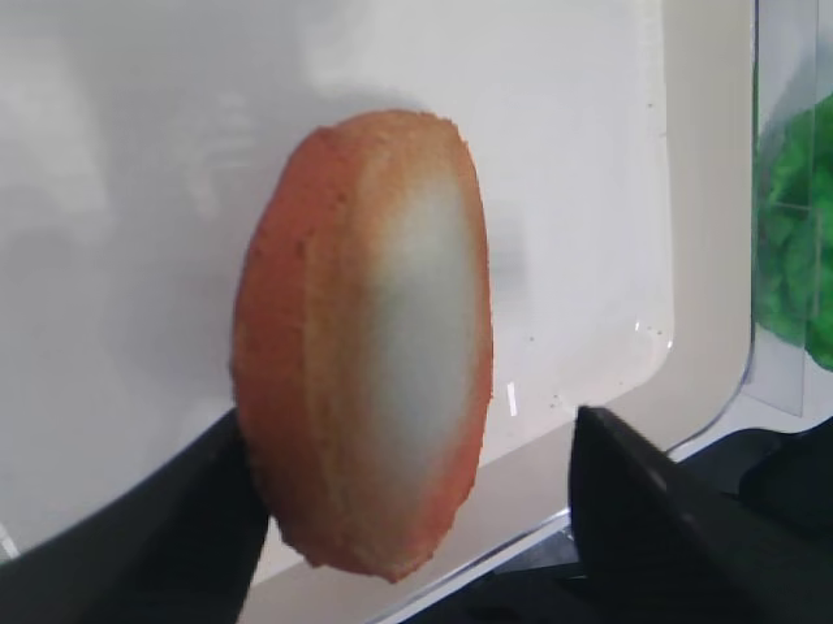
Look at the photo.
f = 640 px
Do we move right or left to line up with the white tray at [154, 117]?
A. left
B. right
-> A. left
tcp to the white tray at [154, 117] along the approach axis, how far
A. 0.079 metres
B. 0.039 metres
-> B. 0.039 metres
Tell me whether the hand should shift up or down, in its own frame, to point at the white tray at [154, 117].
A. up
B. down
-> A. up
